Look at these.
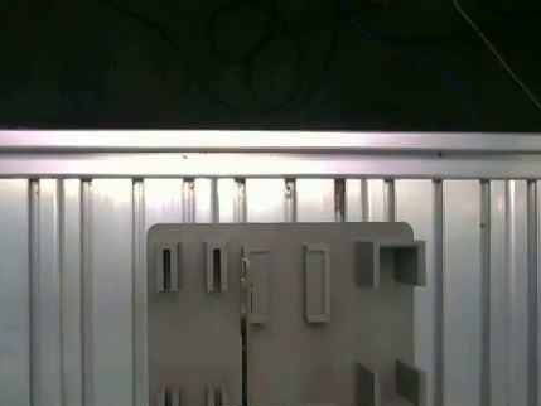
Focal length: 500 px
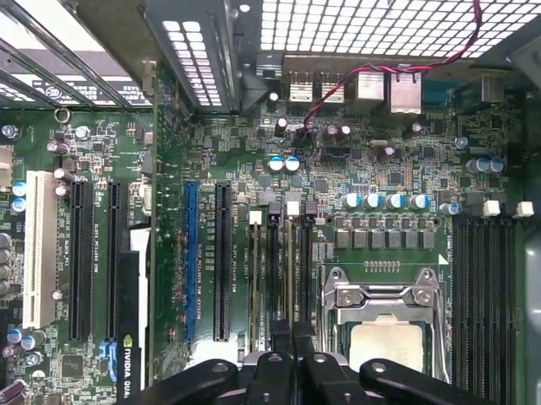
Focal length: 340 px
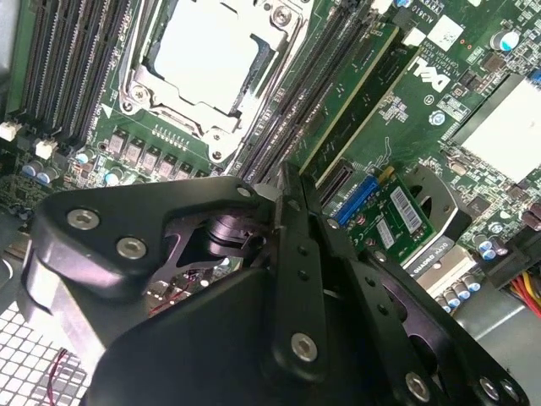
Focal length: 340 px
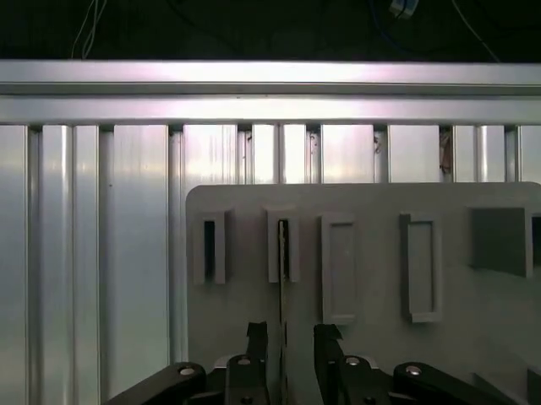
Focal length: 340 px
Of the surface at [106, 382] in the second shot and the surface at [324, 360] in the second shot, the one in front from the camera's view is the surface at [324, 360] in the second shot.
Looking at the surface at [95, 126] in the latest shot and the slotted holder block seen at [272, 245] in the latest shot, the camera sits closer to the slotted holder block seen at [272, 245] in the latest shot.
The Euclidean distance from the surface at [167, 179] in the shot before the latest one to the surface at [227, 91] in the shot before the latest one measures 0.069 metres.
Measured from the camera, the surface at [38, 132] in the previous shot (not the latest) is 0.186 metres away.
